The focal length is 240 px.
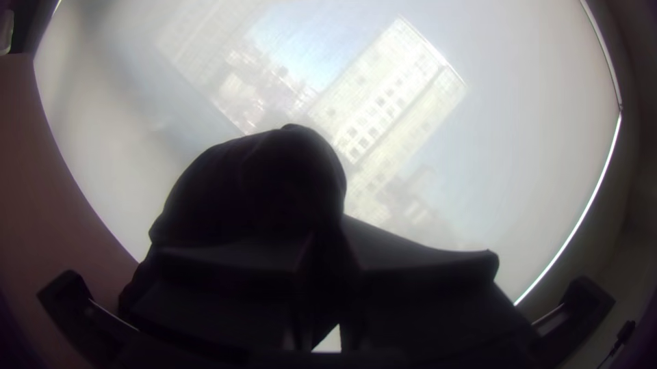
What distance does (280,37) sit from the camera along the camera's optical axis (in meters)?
0.305

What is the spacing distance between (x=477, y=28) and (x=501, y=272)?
545mm

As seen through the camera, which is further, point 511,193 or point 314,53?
point 511,193

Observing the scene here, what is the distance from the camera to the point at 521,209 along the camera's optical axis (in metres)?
0.371

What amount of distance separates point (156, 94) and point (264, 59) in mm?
208

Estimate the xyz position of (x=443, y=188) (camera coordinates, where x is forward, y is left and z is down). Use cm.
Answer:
(35.6, -18.9, 5.3)

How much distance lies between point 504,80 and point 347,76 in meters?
0.299

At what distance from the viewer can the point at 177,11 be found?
0.286m

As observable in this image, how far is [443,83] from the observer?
325 mm

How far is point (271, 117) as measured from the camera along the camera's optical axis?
0.329 m

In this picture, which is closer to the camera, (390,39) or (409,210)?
(390,39)

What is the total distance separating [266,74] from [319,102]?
0.088m

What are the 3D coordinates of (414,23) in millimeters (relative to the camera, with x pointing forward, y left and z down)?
(309, -133, -209)

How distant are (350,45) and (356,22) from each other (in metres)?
0.040

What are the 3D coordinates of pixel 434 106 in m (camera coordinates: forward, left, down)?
(0.330, -0.162, -0.077)

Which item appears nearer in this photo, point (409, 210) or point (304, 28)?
point (304, 28)

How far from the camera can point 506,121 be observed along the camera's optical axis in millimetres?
339

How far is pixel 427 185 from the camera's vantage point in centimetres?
35.4

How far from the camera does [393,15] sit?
1.003ft

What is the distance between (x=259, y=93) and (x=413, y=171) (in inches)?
10.20

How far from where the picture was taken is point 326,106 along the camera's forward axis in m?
0.327
